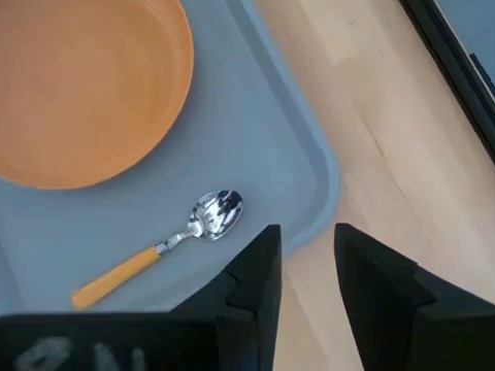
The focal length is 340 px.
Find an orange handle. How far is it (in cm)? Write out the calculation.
Pixel: (96, 290)
Edges: (72, 304), (157, 253)
Apparent size = √((157 − 72)² + (304 − 253)²) = 99 px
Actual size ≈ 9.5 cm
Distance = focal length × actual size / apparent size = 340 × 9.5 / 99 = 32.6 cm
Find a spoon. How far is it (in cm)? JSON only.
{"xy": [218, 206], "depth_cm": 32.0}
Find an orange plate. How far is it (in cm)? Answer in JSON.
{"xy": [68, 68], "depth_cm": 34.9}
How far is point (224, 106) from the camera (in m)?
0.35
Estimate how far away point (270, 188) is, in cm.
33.8
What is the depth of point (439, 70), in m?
0.35
